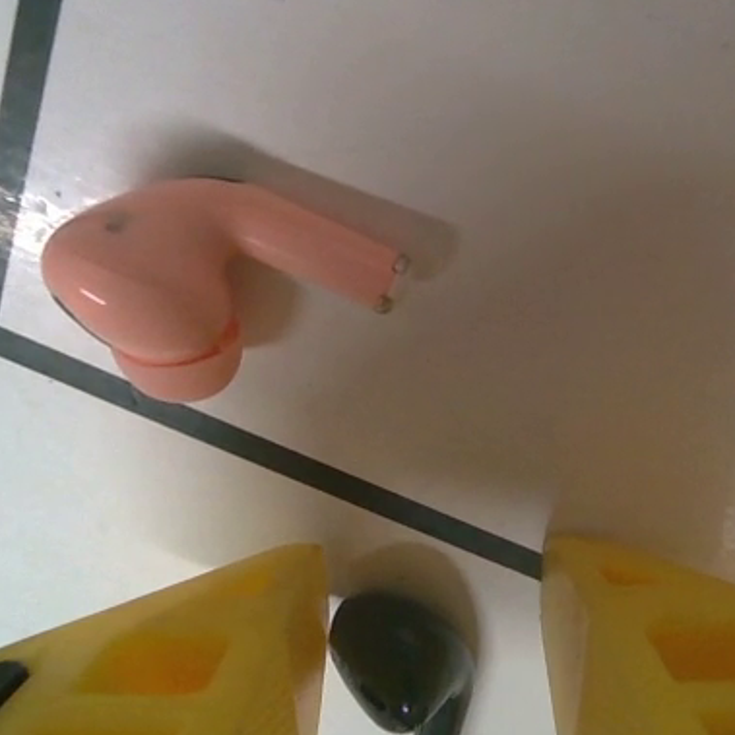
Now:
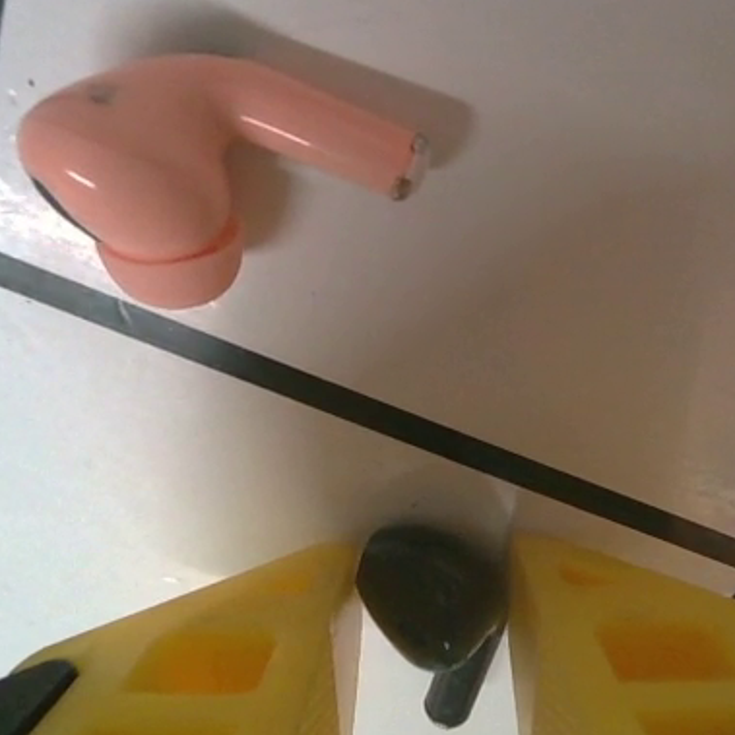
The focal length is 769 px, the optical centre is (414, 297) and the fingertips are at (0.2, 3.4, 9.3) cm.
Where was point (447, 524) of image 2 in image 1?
[424, 596]
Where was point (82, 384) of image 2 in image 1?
[97, 456]
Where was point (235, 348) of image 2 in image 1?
[238, 431]
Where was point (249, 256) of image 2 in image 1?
[248, 355]
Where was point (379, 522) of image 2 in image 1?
[367, 591]
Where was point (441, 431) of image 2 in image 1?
[426, 512]
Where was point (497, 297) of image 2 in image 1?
[479, 396]
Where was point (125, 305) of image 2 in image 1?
[136, 390]
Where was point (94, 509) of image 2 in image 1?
[106, 567]
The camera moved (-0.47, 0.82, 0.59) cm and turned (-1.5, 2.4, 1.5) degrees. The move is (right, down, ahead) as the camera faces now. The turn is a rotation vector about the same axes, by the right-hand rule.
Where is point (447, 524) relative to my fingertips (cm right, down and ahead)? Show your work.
Same point in image 1: (424, 596)
Lens distortion: small
Without the rotation = (424, 596) rotated by (1.5, -2.4, -1.5) degrees = (399, 573)
Disparity in y = 573 − 524 = 49 px
Pixels from centre = 573 − 297 = 276 px
Depth = (focal length × move down − pixels from centre × move ahead) / disparity = (769 × 0.82 − 276 × 0.59) / 49 = (630.58 − 162.84) / 49 = 467.74 / 49 = 9.5 cm
Right of the camera = (x − centre x) × depth / focal length = (447 − 414) × 9.5 / 769 = 0.4 cm
Down from the camera = (y − centre y) × depth / focal length = (524 − 297) × 9.5 / 769 = 2.8 cm
Offset = (right, down, depth) − fingertips = (0.4, 2.8, 9.5) − (0.2, 3.4, 9.3) = (0.2, -0.6, 0.2) cm
Between the fingers? yes
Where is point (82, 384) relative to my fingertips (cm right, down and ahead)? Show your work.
Same point in image 1: (97, 456)
Lens distortion: small
Without the rotation = (97, 456) rotated by (1.5, -2.4, -1.5) degrees = (65, 447)
Disparity in y = 447 − 384 = 63 px
Pixels from centre = 447 − 297 = 150 px
Depth = (focal length × move down − pixels from centre × move ahead) / disparity = (769 × 0.82 − 150 × 0.59) / 63 = (630.58 − 88.5) / 63 = 542.08 / 63 = 8.6 cm
Right of the camera = (x − centre x) × depth / focal length = (82 − 414) × 8.6 / 769 = -3.7 cm
Down from the camera = (y − centre y) × depth / focal length = (384 − 297) × 8.6 / 769 = 1.0 cm
Offset = (right, down, depth) − fingertips = (-3.7, 1.0, 8.6) − (0.2, 3.4, 9.3) = (-3.9, -2.4, -0.7) cm
Between the fingers? no
